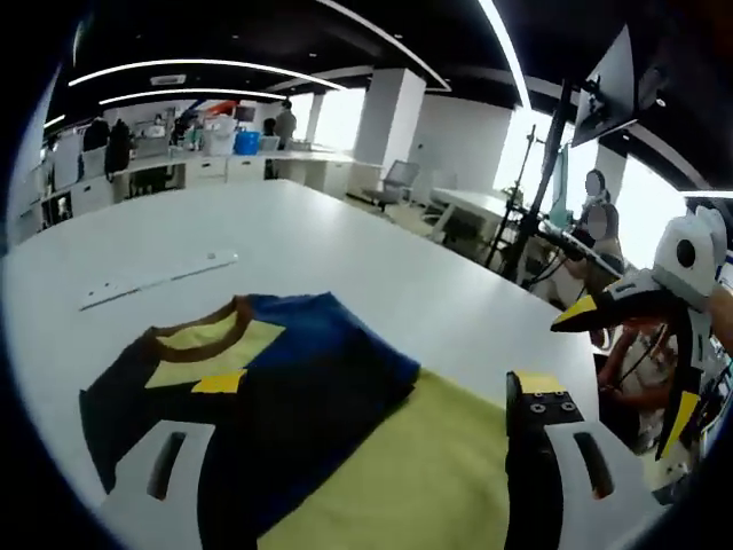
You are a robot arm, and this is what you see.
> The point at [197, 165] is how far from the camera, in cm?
It's about 148.2cm away.
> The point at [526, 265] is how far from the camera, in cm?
It's about 171.2cm away.
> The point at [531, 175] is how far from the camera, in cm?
It's about 320.9cm away.
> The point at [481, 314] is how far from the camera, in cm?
It's about 35.8cm away.
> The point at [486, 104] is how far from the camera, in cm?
It's about 354.1cm away.
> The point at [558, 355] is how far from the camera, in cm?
It's about 29.2cm away.
